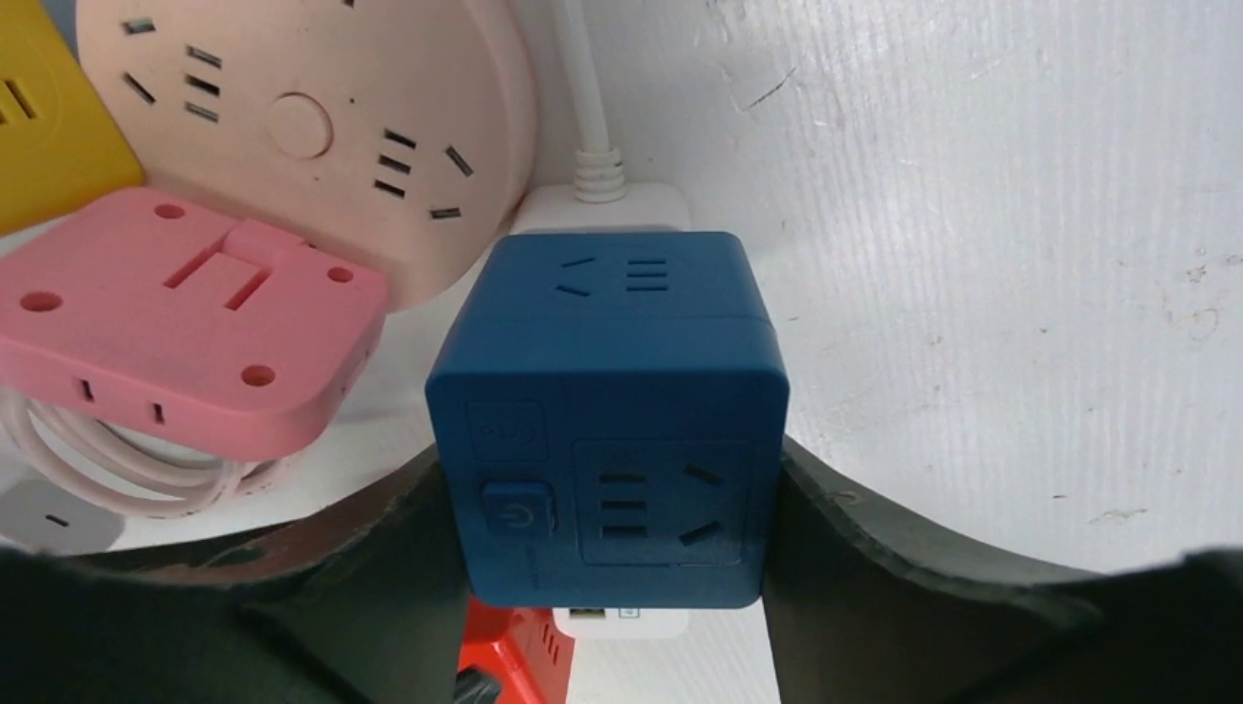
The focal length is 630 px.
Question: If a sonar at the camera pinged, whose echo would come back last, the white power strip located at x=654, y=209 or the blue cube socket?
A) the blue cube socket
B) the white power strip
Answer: B

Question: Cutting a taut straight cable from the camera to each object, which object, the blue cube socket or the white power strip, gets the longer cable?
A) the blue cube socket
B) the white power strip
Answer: B

